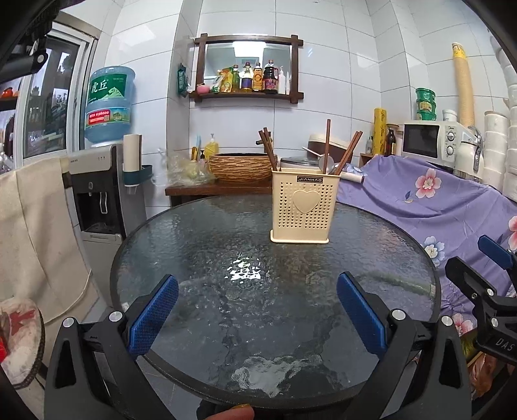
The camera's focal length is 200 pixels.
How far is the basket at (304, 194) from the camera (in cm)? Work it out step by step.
True size ~ 13.1 cm
Opposite edges: (272, 205), (334, 206)
Apparent size = sqrt((334 - 272)**2 + (206 - 205)**2) = 62 px
Depth = focal length * true size / apparent size = 200 * 13.1 / 62 = 42.3 cm
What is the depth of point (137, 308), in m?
0.072
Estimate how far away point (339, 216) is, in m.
0.605
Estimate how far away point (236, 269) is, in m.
0.339
